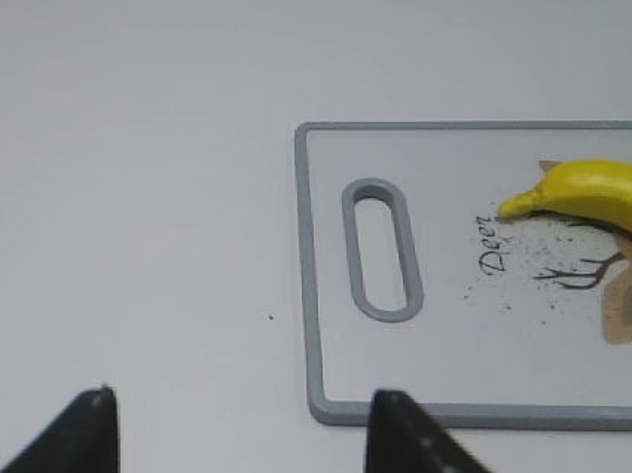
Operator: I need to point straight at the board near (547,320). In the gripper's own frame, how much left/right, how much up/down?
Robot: Right by 0.170 metres / down by 0.104 metres
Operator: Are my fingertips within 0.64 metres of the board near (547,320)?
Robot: Yep
